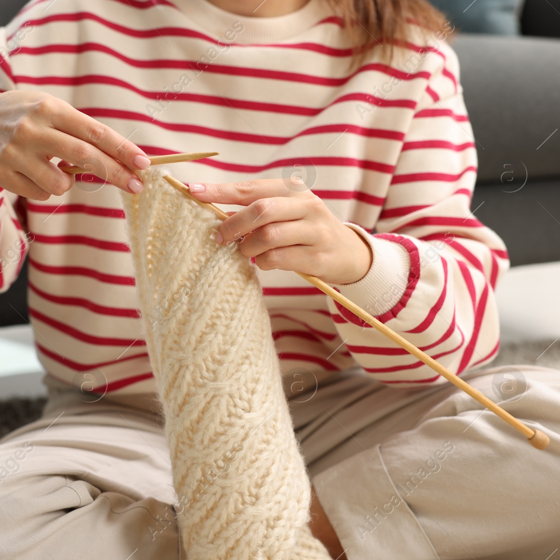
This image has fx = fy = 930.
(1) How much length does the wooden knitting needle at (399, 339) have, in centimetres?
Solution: 32 centimetres
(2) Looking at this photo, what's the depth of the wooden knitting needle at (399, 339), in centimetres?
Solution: 63 centimetres
